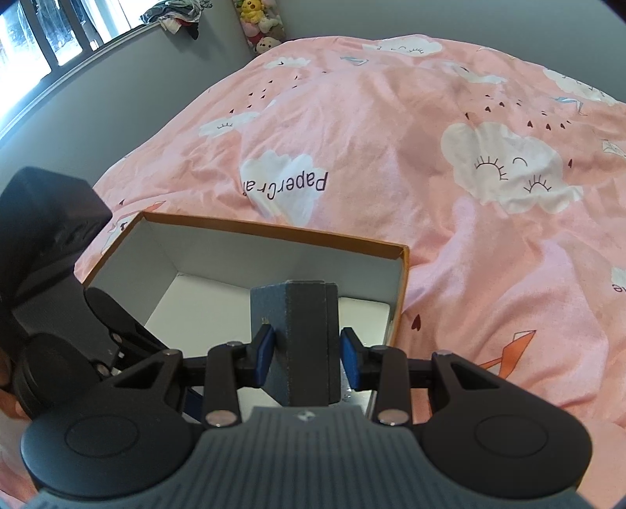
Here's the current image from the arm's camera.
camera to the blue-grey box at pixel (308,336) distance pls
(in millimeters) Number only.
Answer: 128
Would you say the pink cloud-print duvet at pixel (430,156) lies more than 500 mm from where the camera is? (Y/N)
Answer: N
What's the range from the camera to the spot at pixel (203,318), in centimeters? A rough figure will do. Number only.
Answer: 33
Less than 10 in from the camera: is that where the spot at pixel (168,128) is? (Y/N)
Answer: N
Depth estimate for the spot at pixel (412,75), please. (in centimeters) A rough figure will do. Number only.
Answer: 38
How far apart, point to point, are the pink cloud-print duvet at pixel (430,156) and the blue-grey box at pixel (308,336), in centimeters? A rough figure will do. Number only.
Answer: 31
